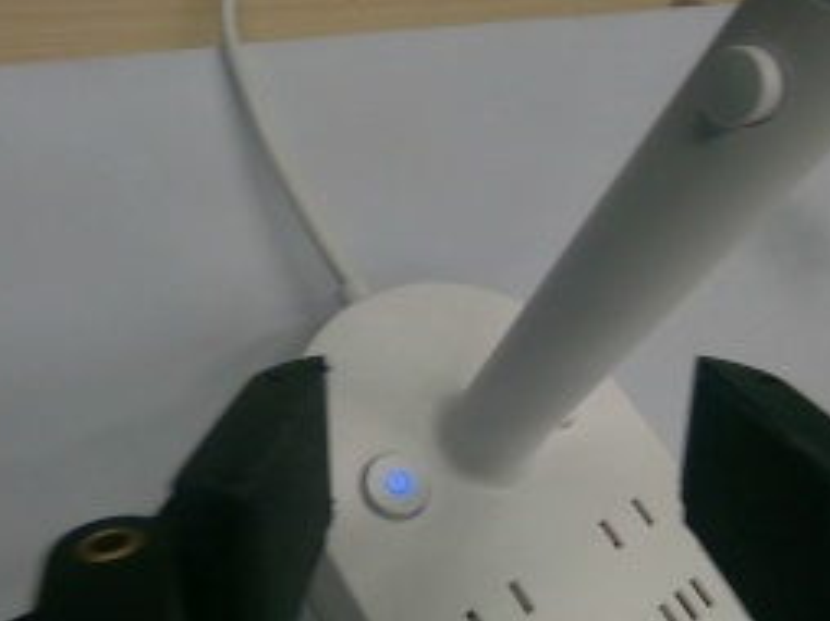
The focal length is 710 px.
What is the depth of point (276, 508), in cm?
7.5
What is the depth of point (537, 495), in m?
0.176
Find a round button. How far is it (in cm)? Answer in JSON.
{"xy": [397, 482], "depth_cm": 16.4}
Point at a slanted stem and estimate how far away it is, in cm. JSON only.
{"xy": [668, 217], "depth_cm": 10.5}
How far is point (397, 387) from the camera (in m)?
0.180
